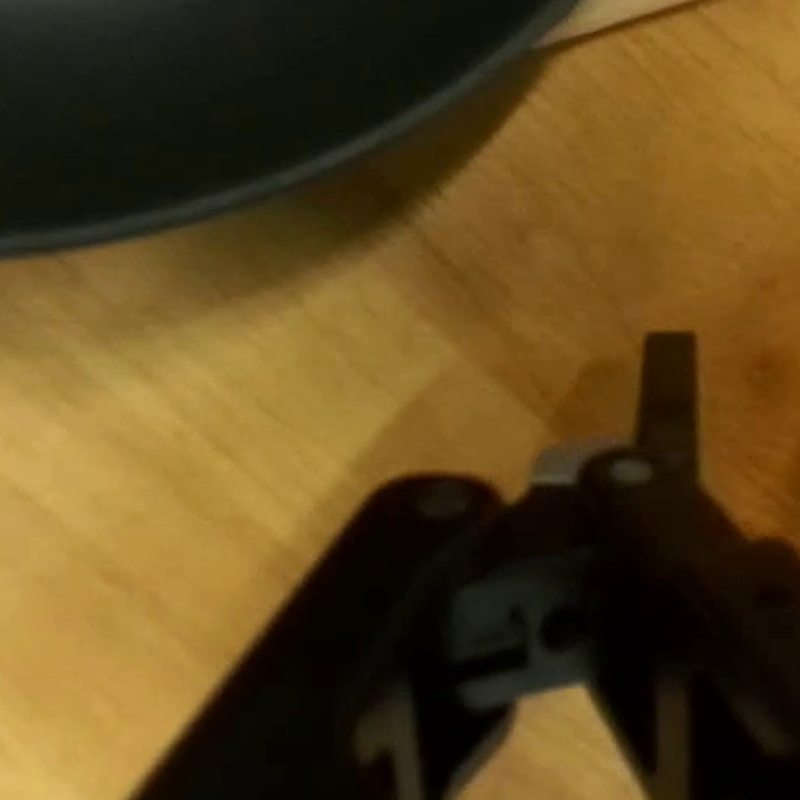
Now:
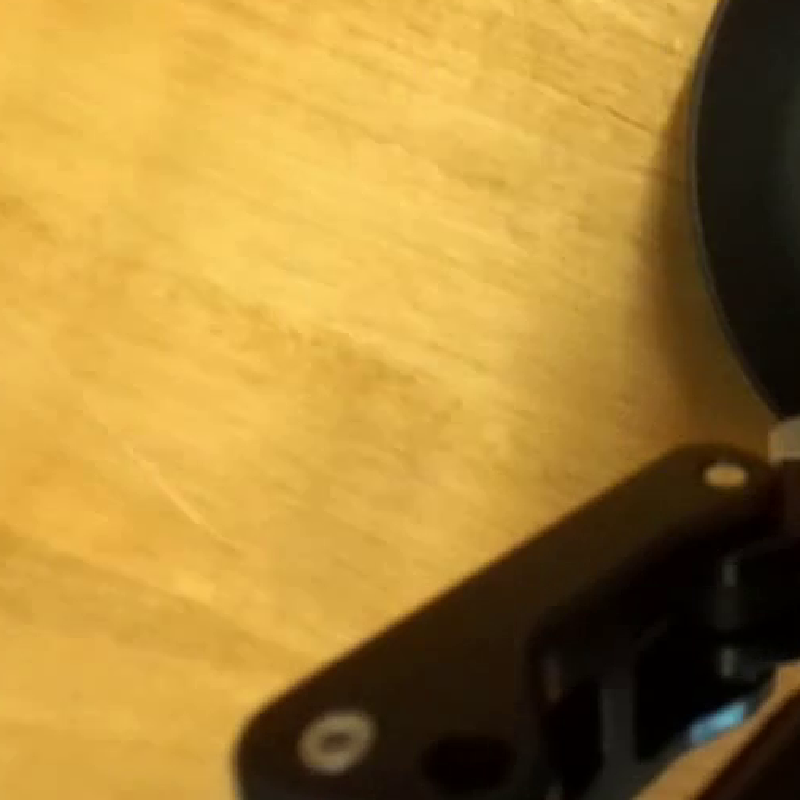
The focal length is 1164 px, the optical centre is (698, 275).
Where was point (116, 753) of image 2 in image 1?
out of view
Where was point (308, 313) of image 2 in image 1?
out of view
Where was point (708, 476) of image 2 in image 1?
on the gripper
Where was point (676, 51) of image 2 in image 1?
out of view
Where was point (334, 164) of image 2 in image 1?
out of view
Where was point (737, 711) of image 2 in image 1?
on the gripper
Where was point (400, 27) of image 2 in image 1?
out of view
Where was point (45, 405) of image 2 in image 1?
out of view
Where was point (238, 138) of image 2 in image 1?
out of view
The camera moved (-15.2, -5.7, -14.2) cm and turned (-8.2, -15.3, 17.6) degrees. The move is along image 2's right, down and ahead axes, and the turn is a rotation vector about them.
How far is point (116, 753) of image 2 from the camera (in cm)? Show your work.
Match in image 1: out of view, so can't triangulate
Depth by eye ≈ 30.2 cm
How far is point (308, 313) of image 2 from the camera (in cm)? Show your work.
Match in image 1: out of view, so can't triangulate
Depth by eye ≈ 30.4 cm
